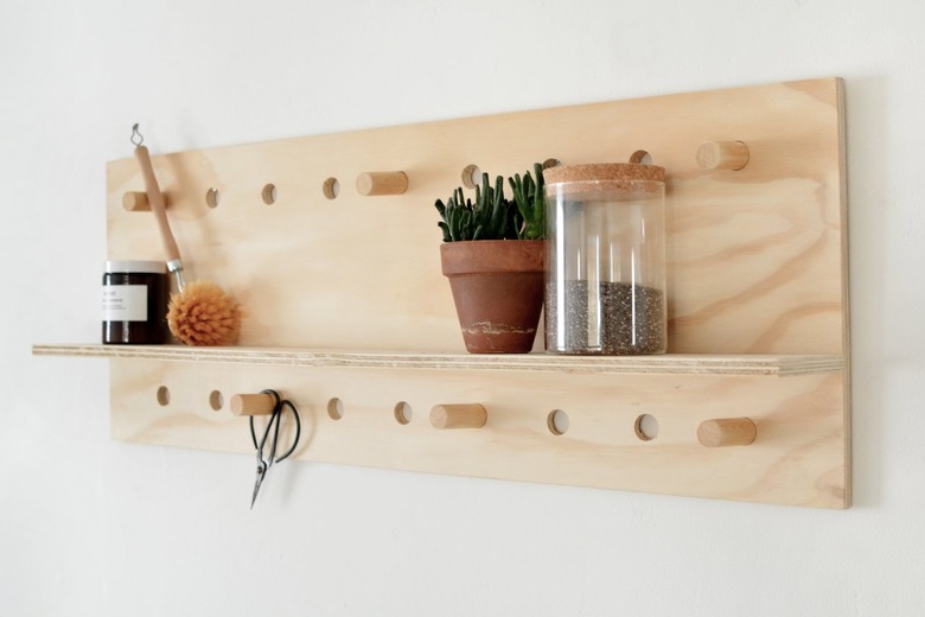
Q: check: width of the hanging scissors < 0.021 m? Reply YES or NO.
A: NO
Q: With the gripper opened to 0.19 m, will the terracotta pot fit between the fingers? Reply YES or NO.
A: YES
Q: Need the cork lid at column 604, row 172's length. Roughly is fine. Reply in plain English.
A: The true length of the cork lid at column 604, row 172, not its pixel size, is 0.1 m.
